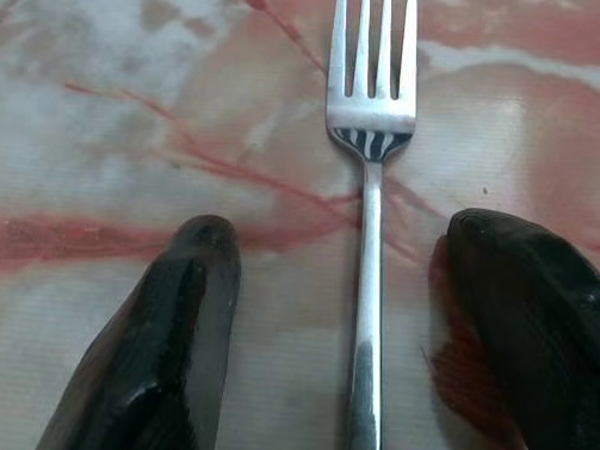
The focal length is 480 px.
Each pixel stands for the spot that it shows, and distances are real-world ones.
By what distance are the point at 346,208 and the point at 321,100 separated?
0.034 meters

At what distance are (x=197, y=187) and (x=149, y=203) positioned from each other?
1.2cm

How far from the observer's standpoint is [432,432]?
0.305 ft

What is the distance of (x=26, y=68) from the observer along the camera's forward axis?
0.457 ft

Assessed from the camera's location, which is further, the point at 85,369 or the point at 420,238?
the point at 420,238

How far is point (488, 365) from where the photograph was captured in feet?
0.320

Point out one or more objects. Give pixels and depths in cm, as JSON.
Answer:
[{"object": "silver fork", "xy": [369, 273], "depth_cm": 10.5}]

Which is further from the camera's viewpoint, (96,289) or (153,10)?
(153,10)

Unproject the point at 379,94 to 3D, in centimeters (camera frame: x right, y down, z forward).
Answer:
(2.2, -3.5, 12.7)

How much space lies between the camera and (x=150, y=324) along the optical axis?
0.066m

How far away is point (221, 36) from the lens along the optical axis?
142 millimetres

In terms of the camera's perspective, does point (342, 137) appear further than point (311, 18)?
No

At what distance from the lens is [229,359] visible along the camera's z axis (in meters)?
0.100

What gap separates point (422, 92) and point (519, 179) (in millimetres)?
35

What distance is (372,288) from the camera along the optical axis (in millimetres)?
104

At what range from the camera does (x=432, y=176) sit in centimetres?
11.8

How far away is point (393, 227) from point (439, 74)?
5.0 centimetres

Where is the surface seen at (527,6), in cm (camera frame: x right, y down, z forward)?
(7.0, -6.7, 14.3)
